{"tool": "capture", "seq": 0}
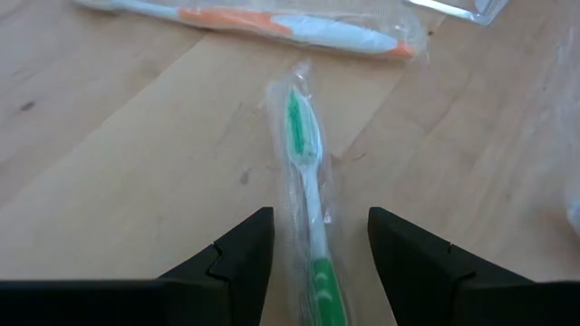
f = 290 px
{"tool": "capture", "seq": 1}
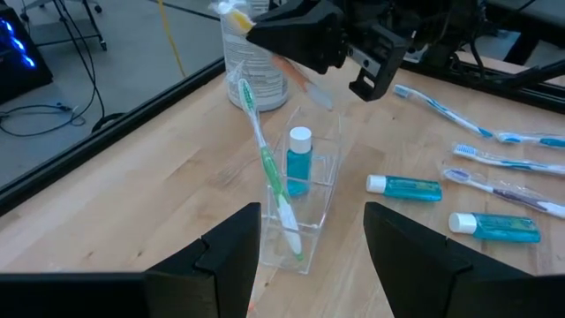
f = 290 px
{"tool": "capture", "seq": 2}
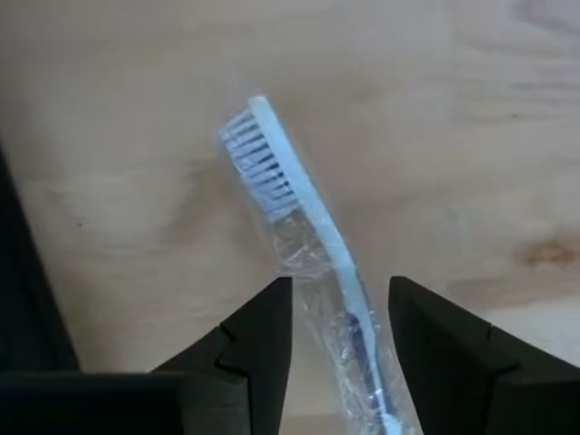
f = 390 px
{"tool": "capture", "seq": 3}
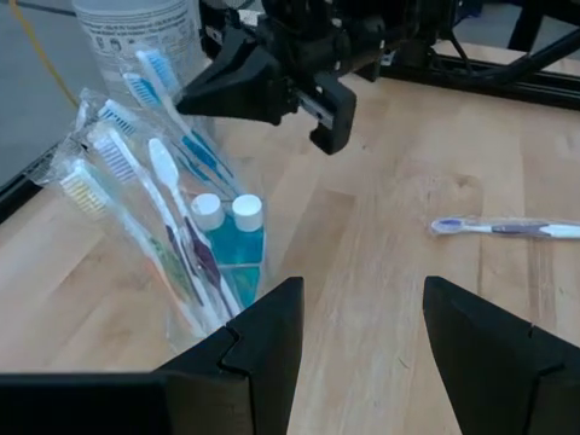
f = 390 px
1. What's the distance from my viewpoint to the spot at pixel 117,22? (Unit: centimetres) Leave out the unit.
35.8
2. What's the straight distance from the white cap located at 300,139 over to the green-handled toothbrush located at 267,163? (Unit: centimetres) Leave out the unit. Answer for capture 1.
5.0
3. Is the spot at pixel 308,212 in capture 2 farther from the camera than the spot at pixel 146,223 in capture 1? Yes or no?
no
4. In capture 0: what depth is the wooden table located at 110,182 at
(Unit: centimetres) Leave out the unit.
10.6
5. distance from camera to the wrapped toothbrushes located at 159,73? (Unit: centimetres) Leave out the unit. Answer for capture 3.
30.4
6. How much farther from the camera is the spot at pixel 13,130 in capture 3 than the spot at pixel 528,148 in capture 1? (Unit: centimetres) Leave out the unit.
160.9
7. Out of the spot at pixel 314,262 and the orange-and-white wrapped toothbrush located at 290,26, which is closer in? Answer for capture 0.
spot at pixel 314,262
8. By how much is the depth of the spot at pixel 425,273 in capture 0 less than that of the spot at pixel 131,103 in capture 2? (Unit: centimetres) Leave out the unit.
4.8
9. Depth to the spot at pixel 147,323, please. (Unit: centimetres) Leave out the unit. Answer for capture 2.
13.9
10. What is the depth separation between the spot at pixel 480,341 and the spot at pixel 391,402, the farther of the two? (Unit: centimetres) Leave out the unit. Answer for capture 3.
22.1
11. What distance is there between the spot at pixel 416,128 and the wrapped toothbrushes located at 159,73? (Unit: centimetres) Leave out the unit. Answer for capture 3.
35.1
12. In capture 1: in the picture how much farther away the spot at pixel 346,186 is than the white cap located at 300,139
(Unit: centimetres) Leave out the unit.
8.2
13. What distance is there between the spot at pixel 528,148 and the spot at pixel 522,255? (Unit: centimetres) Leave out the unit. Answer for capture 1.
21.7
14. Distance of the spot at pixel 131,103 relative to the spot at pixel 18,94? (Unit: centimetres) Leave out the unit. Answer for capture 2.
3.6
